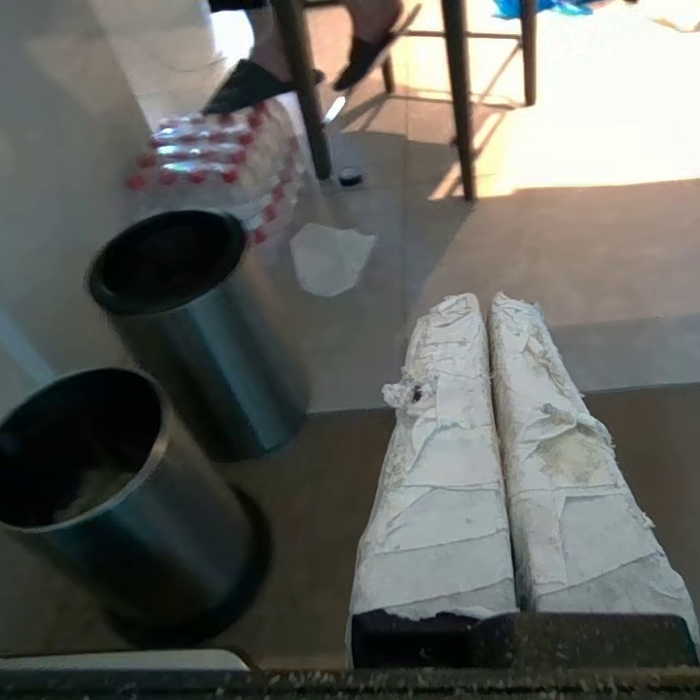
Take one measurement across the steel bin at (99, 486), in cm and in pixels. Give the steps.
Actual size: about 35.9 cm
Edges: (30, 395), (209, 630)
Size in the image = sqrt((209 - 30)^2 + (630 - 395)^2) = 295 px
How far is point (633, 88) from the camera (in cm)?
158.8
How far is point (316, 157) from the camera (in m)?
1.404
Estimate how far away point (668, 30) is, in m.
1.785
